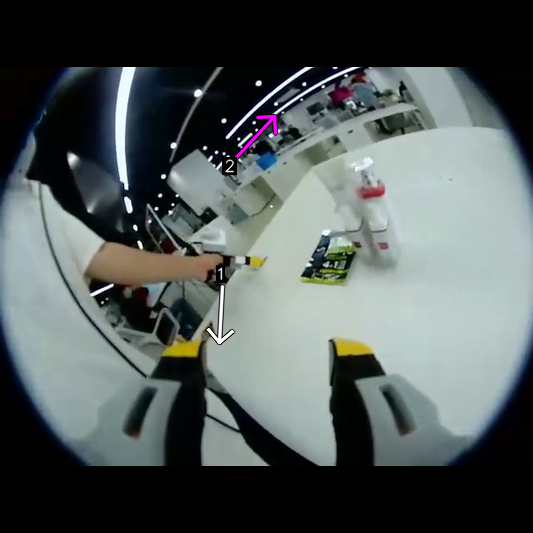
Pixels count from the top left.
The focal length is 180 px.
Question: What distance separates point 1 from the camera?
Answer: 0.41m.

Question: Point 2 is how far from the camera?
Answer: 4.34m.

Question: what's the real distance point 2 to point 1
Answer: 6.57m.

